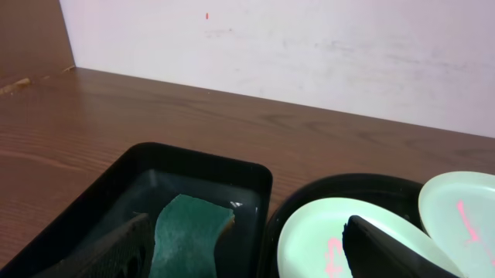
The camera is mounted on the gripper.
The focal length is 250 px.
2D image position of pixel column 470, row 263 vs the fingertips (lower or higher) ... lower
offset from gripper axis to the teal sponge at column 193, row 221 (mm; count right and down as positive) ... (-55, 111)
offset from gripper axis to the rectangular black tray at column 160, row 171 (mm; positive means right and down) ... (-123, 120)
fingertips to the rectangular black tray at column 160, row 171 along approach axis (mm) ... 222
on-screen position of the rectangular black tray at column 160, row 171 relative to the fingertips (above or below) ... above
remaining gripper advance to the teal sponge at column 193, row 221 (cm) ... 12
